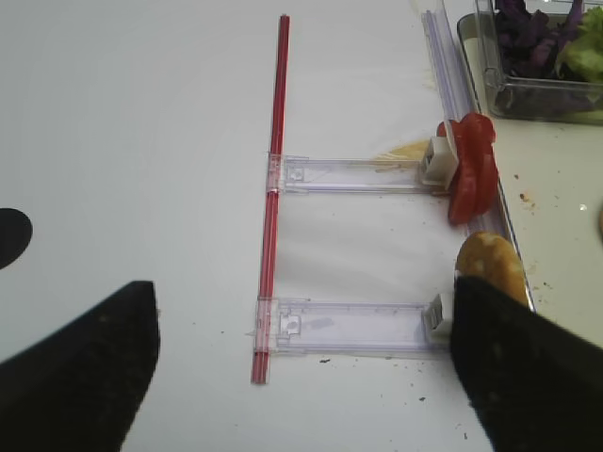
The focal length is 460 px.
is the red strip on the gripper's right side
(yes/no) No
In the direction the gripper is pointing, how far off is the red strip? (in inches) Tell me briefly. Something like 9.7 in.
